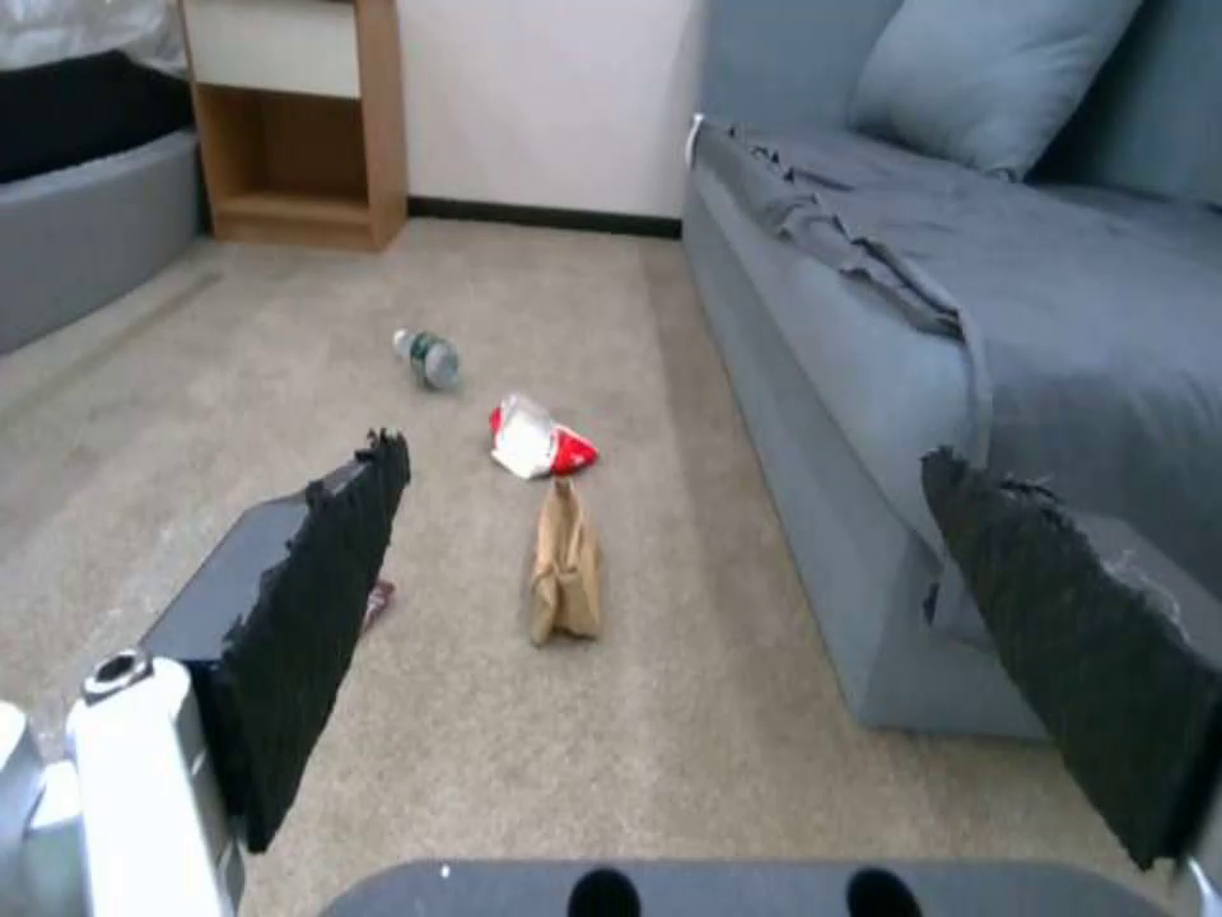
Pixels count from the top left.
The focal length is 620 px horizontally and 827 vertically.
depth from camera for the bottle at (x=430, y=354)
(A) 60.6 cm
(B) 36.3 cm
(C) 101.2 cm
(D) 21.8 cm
(C)
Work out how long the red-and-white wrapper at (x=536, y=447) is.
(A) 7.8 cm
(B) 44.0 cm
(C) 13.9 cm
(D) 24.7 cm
(C)
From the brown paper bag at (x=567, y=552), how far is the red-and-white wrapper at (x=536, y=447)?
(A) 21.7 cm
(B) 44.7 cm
(A)
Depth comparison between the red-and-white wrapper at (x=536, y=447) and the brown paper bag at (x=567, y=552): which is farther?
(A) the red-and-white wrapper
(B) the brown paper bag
(A)
